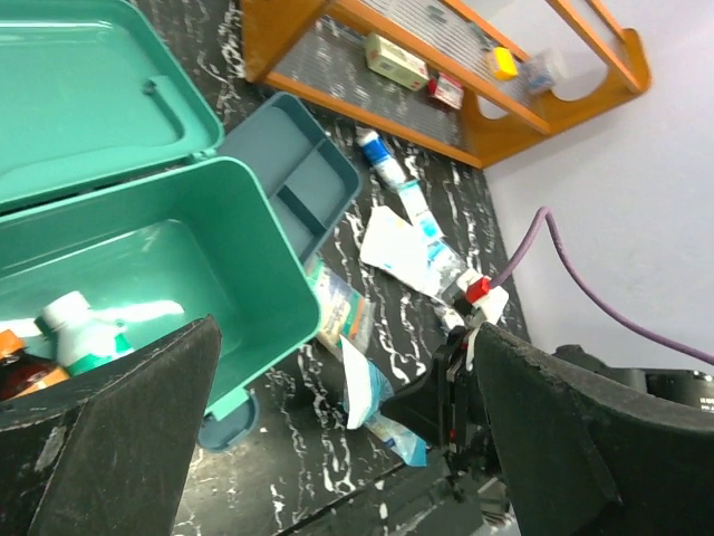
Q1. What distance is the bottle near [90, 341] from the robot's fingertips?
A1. 24.9 centimeters in a straight line.

